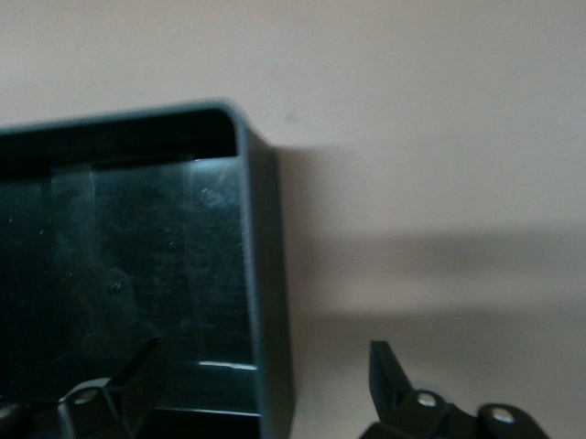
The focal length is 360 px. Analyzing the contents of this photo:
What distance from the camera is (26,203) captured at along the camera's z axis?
1.028ft

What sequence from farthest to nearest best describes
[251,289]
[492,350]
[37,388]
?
1. [37,388]
2. [492,350]
3. [251,289]

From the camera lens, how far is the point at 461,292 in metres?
0.250

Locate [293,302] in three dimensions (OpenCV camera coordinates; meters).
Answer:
(-0.001, 0.064, 0.280)

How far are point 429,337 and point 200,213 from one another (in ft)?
0.650

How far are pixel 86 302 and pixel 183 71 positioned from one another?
8.50 inches

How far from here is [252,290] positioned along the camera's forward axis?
0.182 meters

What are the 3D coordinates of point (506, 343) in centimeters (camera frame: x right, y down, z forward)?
(14.8, 8.6, 24.6)

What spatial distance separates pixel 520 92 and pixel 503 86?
1.2 centimetres

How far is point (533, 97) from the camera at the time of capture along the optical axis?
0.231m

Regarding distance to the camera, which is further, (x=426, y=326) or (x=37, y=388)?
(x=37, y=388)

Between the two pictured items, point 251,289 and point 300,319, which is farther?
point 300,319

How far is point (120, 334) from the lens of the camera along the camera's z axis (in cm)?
30.6

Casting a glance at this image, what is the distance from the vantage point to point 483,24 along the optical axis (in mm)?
233

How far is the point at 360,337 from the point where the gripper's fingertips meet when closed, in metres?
0.126

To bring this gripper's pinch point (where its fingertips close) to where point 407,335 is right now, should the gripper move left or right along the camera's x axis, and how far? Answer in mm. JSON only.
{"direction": "right", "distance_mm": 94}

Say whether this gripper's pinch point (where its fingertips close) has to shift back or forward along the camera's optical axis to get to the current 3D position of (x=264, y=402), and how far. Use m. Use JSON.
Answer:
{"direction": "forward", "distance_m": 0.024}

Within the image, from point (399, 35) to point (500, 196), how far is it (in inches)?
5.22

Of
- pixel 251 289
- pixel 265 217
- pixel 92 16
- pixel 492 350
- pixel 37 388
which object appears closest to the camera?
pixel 251 289

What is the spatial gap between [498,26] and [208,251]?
0.853 ft

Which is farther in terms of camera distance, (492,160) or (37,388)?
(37,388)

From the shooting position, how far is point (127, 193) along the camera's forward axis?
0.293 metres

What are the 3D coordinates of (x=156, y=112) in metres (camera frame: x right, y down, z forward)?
(-0.068, -0.053, 0.172)

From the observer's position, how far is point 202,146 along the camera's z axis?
263mm

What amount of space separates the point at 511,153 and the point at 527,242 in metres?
0.062

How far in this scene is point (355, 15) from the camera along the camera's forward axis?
255 millimetres

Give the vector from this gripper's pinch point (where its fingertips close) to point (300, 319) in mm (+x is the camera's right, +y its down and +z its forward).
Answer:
(15, 18, 116)
